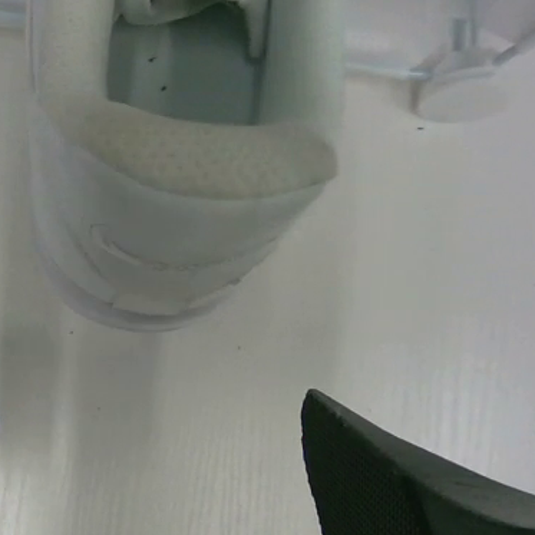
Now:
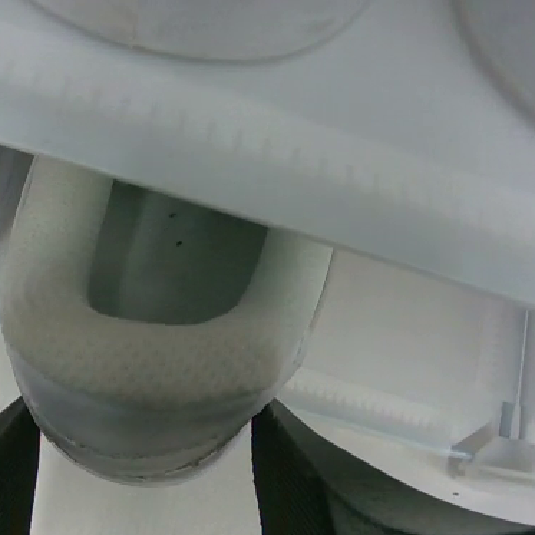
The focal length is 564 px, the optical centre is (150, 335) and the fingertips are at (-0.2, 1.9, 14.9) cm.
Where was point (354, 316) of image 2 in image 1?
out of view
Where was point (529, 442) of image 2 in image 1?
[481, 47]
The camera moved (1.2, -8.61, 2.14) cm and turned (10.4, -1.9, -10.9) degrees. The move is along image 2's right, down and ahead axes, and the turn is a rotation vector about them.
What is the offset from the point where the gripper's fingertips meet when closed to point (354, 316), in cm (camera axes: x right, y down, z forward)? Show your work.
Same point in image 1: out of view, so can't triangulate
Depth by eye ~ 21.8 cm
Right of the camera = (x - centre x) * depth / focal length = (354 - 150) * 21.8 / 564 = 7.9 cm
Down from the camera = (y - centre y) * depth / focal length = (316 - 335) * 21.8 / 564 = -0.7 cm
From the fingertips = (right, down, depth) - fingertips = (7.9, -0.7, 21.8) - (-0.2, 1.9, 14.9) = (8.1, -2.6, 6.9) cm
If I closed now, would that point be between the fingertips? no
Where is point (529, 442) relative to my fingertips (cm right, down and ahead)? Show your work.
Same point in image 1: (481, 47)
Lens distortion: small
Without the rotation = (481, 47) rotated by (-10.4, 1.9, 10.9) degrees = (522, 226)
Parallax in y = 226 - 442 = -216 px
Pixels from centre = 226 - 335 = -109 px
Depth = (focal length * move down - pixels from centre * move ahead) / parallax = (564 * (-8.61) - (-109) * 2.14) / (-216) = (-4856.04 - (-233.26)) / (-216) = -4622.78 / (-216) = 21.4 cm
Right of the camera ~ 14.6 cm
Down from the camera ~ 4.1 cm
From the fingertips = (right, down, depth) - fingertips = (14.6, 4.1, 21.4) - (-0.2, 1.9, 14.9) = (14.8, 2.2, 6.5) cm
If I closed now, would that point be between the fingertips? no
